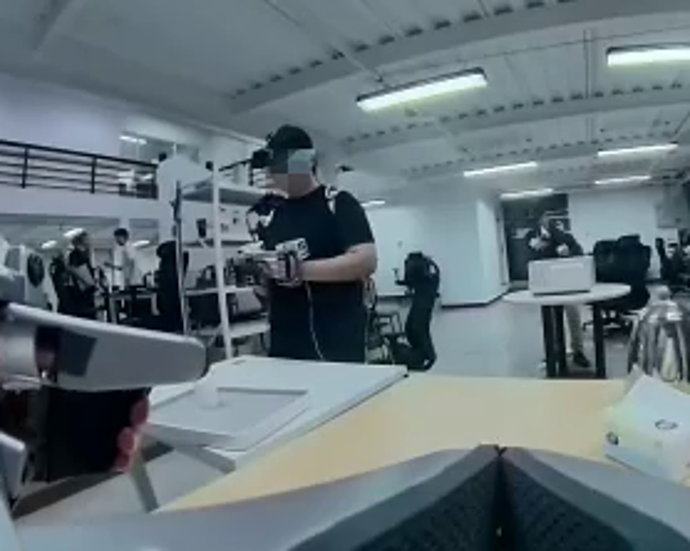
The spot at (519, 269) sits 5.10 meters from the camera.
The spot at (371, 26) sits 2.57 meters from the camera.
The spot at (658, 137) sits 3.49 meters from the camera.
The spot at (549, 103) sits 3.58 meters from the camera.
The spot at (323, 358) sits 1.42 meters from the camera.
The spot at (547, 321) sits 2.40 meters from the camera.
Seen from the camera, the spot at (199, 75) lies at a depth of 3.30 meters.
